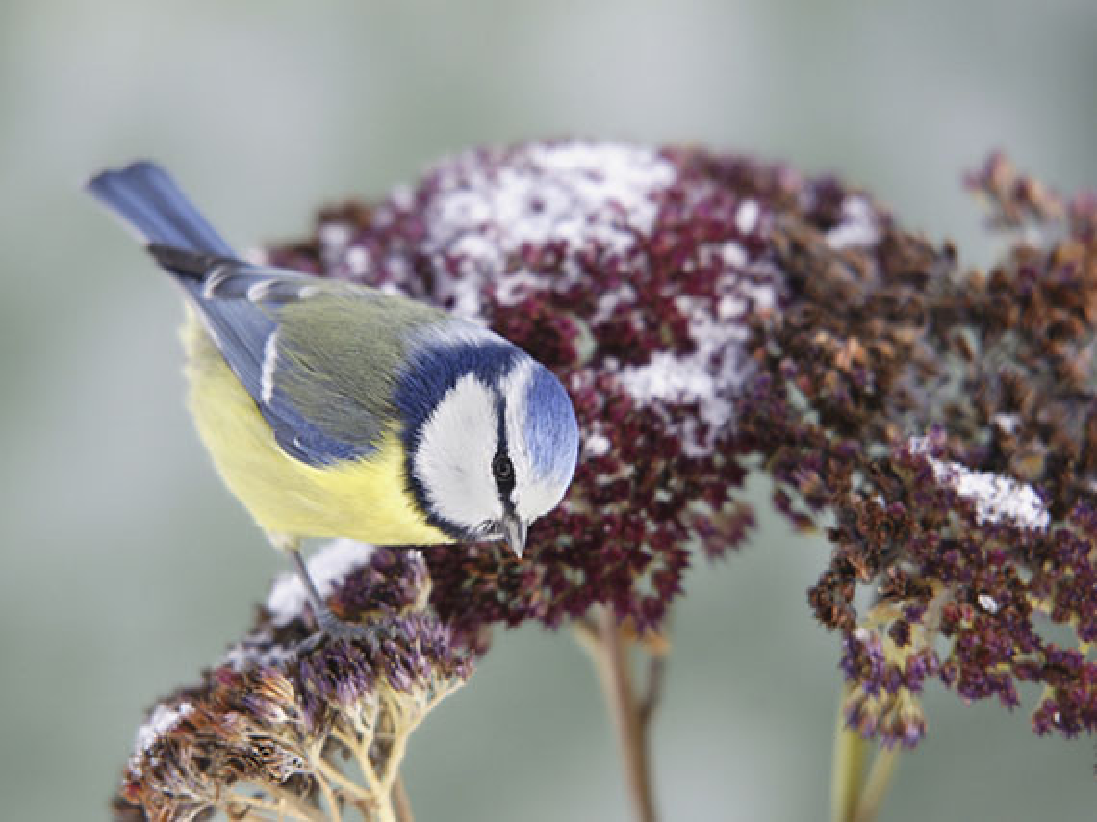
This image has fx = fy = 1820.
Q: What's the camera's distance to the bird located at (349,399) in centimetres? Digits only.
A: 31.6
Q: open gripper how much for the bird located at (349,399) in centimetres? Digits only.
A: 4.7
